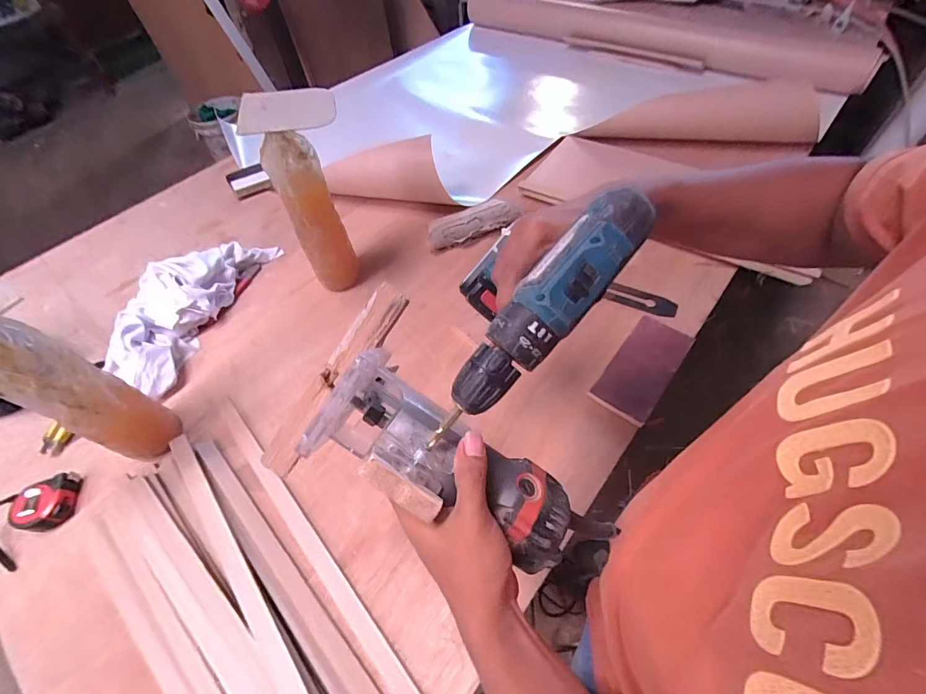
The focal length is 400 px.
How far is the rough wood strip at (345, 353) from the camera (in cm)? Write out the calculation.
Opposite edges: (397, 290), (267, 469)
Real span ~ 19.2 cm
Span in the image = sqrt((397 - 267)**2 + (469 - 290)**2) = 221 px
Depth = focal length * real span / span in the image = 400 * 19.2 / 221 = 34.8 cm
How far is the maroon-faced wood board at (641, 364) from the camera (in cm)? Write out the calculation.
Opposite edges: (670, 326), (616, 413)
Real span ~ 16.2 cm
Span in the image = sqrt((670 - 616)**2 + (413 - 326)**2) = 102 px
Depth = focal length * real span / span in the image = 400 * 16.2 / 102 = 63.5 cm
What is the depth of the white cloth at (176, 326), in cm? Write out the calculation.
Opposite edges: (238, 242), (124, 382)
Real span ~ 33.9 cm
Span in the image = sqrt((238 - 124)**2 + (382 - 242)**2) = 181 px
Depth = focal length * real span / span in the image = 400 * 33.9 / 181 = 74.9 cm
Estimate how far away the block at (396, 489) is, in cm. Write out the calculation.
Opposite edges: (362, 465), (439, 515)
Real span ~ 6.7 cm
Span in the image = sqrt((439 - 362)**2 + (515 - 465)**2) = 92 px
Depth = focal length * real span / span in the image = 400 * 6.7 / 92 = 29.1 cm
